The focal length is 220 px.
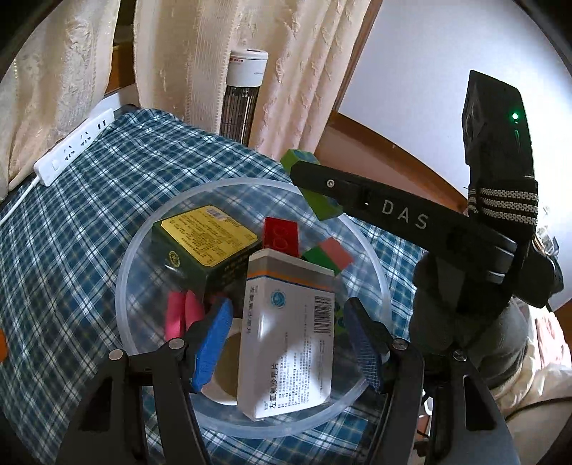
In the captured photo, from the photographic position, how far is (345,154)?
190.6 centimetres

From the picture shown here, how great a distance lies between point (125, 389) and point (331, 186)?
0.454 ft

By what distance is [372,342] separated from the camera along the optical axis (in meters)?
0.077

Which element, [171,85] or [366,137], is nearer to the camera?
[171,85]

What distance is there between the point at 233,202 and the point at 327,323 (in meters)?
0.159

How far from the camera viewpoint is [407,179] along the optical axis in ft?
6.602

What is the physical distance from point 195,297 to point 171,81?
1.625 feet

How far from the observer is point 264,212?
0.238 m

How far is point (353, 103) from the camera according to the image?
6.576 ft

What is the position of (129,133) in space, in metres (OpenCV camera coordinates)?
(-0.271, -0.188, 0.274)

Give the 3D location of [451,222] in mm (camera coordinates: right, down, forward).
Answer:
(60, -7, 64)

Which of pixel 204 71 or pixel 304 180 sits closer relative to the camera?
pixel 304 180

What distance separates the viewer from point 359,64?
1639 mm

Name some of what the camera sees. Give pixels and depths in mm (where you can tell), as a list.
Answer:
- white medicine box (289,343): 122 mm
- dark green box (205,243): 149 mm
- plaid-covered counter (72,233)
- green-and-pink block (329,256): 187 mm
- clear bowl (123,271)
- red block (281,235): 194 mm

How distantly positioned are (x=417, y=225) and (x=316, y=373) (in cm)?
10.5

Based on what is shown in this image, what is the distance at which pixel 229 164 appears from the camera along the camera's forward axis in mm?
273

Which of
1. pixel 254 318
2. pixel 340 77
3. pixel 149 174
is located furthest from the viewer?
pixel 340 77

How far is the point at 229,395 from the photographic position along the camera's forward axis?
0.109 m
